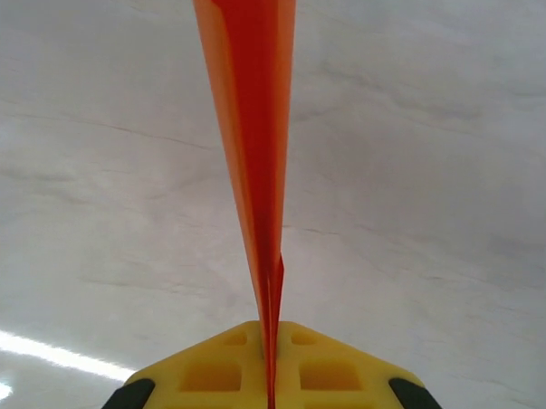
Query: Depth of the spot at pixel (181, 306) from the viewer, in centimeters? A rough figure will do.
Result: 24
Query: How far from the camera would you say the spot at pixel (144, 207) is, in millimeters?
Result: 233
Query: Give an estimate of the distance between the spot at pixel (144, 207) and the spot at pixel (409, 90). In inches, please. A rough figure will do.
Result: 9
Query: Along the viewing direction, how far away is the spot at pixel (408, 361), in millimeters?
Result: 287
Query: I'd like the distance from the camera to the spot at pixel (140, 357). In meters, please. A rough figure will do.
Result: 0.23
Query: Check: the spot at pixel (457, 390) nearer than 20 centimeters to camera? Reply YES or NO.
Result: NO
